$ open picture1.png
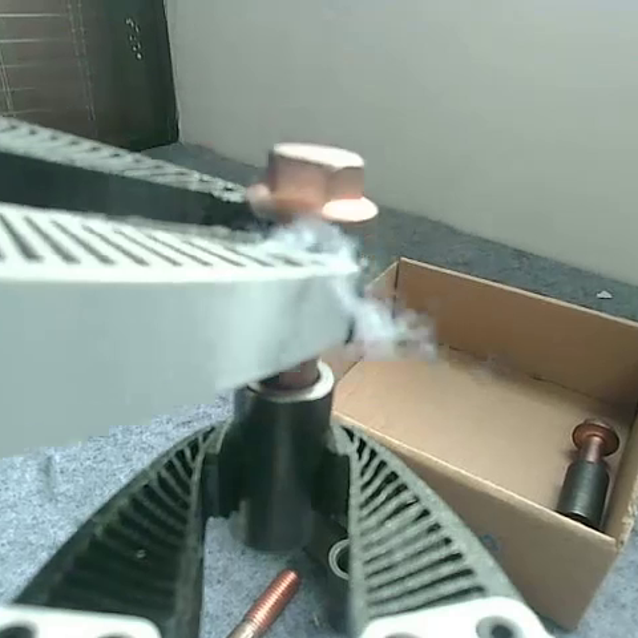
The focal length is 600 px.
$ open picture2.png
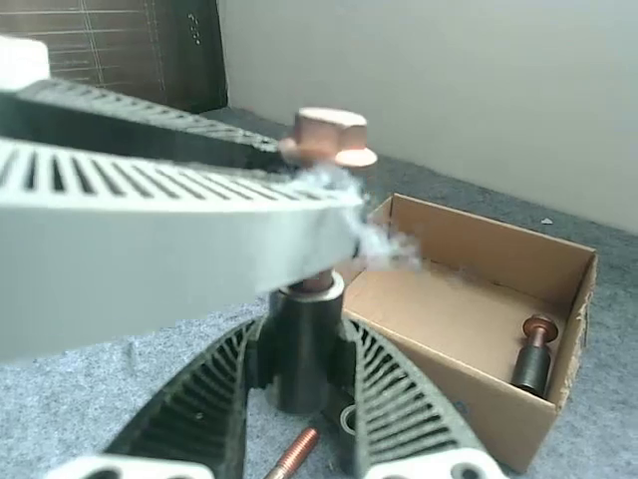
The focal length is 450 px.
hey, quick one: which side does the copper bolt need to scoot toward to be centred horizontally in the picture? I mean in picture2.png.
left

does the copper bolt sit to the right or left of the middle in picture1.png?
right

